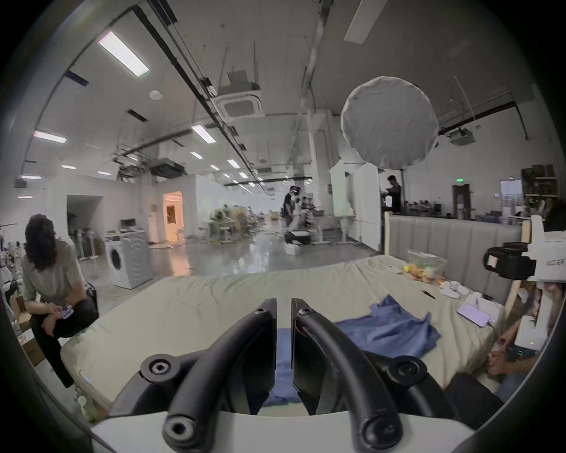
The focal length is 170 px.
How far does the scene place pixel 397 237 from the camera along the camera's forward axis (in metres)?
1.146

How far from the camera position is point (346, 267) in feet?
3.898

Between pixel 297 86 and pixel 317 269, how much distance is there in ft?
19.362

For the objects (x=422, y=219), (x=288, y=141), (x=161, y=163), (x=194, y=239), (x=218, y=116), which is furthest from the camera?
(x=288, y=141)

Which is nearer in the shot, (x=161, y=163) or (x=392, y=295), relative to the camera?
(x=392, y=295)

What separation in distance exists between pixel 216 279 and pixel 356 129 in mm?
1642

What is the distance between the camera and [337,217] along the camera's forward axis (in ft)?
15.611

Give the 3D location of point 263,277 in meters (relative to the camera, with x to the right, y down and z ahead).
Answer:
(-0.143, 0.352, 1.150)

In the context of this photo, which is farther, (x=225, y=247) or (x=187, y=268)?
(x=225, y=247)

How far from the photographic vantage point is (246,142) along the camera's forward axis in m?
7.891

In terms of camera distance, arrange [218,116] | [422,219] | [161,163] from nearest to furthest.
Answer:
[422,219] < [218,116] < [161,163]

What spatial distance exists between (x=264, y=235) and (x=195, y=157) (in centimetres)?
511.8

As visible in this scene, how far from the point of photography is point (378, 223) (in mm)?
2759

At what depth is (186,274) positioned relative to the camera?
8.670ft

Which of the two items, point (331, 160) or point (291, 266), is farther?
point (331, 160)

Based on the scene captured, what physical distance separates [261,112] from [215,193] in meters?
5.386

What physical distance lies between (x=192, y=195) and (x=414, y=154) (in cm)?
753.6

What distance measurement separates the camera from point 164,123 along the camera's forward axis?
4.821 m

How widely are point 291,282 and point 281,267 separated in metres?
1.777

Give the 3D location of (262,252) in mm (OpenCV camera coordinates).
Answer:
(-497, 614, 4018)

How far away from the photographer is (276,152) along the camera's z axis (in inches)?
317.23

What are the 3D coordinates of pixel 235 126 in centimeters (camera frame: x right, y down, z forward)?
(-217.7, -460.2, 660.9)

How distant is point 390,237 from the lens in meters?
1.256
